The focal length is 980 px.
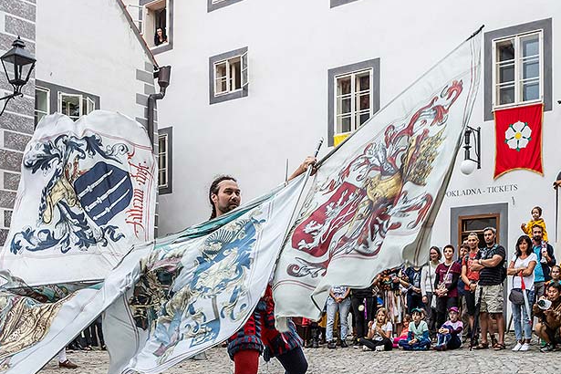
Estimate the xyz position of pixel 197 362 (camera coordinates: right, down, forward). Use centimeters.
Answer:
(-112, 237, 1313)

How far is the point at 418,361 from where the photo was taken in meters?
12.8

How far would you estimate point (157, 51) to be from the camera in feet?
87.0

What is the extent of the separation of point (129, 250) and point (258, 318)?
100 cm

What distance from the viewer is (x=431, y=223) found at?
5.65 m

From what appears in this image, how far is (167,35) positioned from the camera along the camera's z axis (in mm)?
26284

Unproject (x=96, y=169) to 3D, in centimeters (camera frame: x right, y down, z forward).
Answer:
(-129, -13, 682)

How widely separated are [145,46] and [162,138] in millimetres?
7638

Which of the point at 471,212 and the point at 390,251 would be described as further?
the point at 471,212

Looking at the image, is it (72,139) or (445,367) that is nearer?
(72,139)

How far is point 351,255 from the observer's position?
18.5 feet

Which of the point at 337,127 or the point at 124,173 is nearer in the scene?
the point at 124,173

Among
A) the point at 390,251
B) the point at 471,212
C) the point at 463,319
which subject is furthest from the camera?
the point at 471,212

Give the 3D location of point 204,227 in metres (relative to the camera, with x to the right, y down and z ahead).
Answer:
(-0.47, 0.25, 6.05)

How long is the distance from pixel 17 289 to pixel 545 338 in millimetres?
9371

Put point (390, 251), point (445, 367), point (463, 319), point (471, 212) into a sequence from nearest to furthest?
1. point (390, 251)
2. point (445, 367)
3. point (463, 319)
4. point (471, 212)

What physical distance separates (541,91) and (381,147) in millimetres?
13956

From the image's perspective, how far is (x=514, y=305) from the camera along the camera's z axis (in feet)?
46.9

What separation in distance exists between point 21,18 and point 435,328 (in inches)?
334

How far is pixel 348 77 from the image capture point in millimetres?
22190

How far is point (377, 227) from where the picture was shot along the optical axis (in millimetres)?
5698

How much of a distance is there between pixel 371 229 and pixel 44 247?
2304 mm

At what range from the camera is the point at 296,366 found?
6487mm
